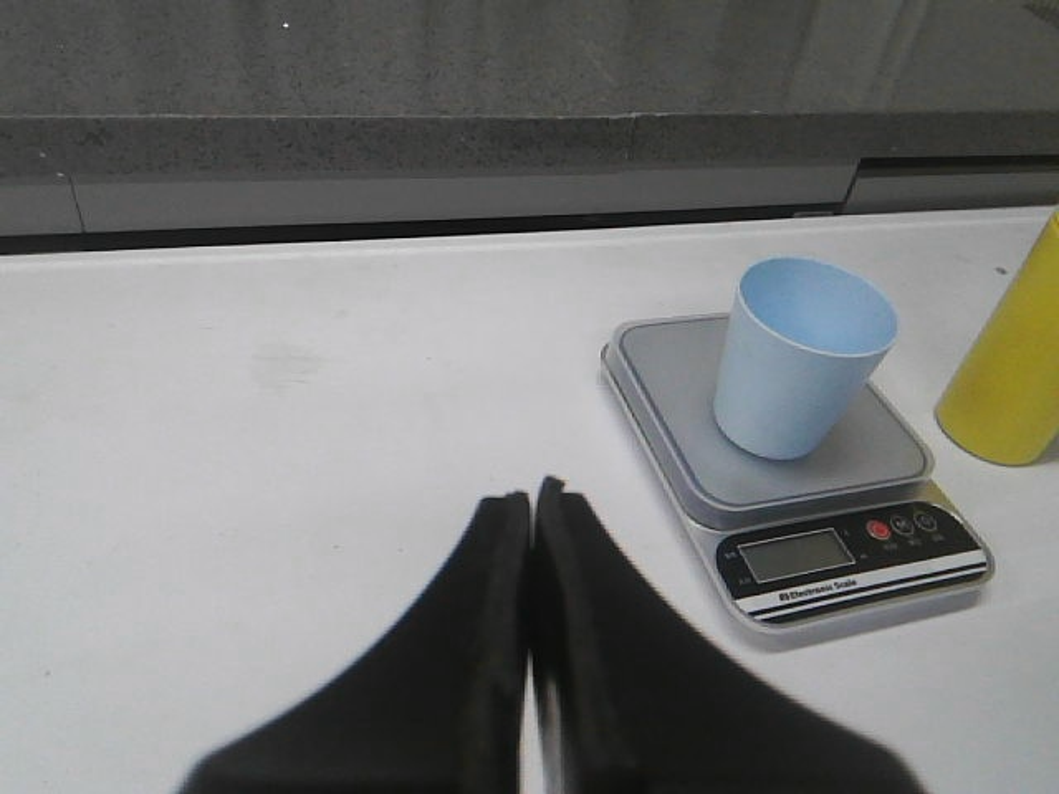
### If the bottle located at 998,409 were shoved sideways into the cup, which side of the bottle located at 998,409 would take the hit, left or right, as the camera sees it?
left

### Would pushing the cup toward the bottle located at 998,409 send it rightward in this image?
yes

